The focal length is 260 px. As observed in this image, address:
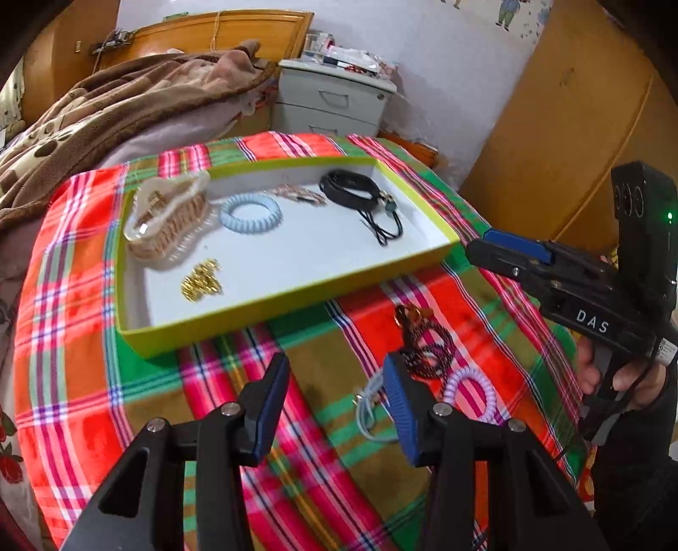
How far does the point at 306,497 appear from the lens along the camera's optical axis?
110 millimetres

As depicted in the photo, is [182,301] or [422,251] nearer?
[182,301]

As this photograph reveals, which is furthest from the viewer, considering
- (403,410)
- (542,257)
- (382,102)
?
(382,102)

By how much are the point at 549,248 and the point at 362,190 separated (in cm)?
21.1

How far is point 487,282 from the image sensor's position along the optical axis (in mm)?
257

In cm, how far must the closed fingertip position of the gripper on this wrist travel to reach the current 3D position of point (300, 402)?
3.9

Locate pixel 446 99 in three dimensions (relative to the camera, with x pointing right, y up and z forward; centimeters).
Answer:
(56.0, 96.2, 95.6)

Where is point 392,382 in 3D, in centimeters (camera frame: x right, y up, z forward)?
(2.4, -3.7, 10.1)

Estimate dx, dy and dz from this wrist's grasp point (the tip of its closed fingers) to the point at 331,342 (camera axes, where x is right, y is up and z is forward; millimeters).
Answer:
(-2, 1, 39)

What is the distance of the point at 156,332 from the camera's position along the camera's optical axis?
11.3cm

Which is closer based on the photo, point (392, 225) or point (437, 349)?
point (437, 349)

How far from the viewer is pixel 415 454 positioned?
0.207 feet

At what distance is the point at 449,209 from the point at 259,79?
27.24 inches

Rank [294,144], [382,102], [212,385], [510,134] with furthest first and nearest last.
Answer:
[510,134], [382,102], [294,144], [212,385]

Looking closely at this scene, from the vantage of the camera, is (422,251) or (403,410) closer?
(403,410)

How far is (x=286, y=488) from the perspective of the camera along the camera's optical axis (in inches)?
4.37

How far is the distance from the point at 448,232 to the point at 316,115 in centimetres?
78.6

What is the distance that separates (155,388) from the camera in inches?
4.71

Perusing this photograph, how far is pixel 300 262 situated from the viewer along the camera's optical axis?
0.201m

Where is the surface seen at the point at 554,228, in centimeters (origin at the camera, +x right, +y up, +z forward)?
(71.8, 20.8, 61.1)

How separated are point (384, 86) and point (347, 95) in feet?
0.423

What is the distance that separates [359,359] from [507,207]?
109.6 cm

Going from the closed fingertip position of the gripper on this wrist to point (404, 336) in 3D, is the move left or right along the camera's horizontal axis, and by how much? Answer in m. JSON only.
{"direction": "right", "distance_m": 0.051}

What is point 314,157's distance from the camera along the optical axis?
0.826 feet

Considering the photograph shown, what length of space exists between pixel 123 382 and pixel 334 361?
5.48 inches

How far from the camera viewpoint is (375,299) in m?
0.201

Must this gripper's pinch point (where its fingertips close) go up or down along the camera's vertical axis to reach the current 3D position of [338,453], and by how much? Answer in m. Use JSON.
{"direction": "down", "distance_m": 0.059}
